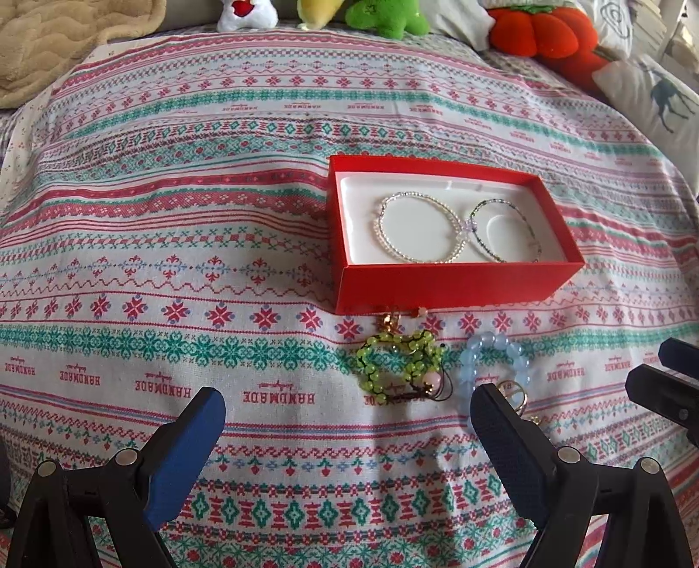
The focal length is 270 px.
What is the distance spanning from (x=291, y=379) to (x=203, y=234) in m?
0.122

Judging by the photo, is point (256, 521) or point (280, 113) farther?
point (280, 113)

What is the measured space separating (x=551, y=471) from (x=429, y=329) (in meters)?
0.157

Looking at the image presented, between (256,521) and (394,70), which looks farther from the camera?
(394,70)

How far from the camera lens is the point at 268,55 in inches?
13.05

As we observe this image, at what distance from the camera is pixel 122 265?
18.5cm

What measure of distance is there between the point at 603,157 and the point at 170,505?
61.1 cm

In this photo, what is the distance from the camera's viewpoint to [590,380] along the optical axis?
7.88 inches

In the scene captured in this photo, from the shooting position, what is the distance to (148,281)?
18.4 centimetres

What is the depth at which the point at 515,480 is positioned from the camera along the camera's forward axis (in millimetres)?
70

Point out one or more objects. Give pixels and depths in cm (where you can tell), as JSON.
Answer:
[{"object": "green bead bracelet", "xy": [393, 365]}, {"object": "patterned bedspread", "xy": [174, 261], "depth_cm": 19.5}, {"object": "red box", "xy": [454, 279], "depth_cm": 18.7}]

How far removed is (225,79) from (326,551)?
47.5cm

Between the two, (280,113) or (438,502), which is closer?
(438,502)

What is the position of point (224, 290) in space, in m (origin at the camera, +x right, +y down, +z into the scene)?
(-0.081, -0.002, 0.196)

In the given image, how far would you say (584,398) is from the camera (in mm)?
193

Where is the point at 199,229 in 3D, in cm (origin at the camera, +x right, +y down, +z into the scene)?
(-11.1, -4.8, 21.5)

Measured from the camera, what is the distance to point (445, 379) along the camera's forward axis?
0.638 ft

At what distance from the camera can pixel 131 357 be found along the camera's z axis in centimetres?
16.3
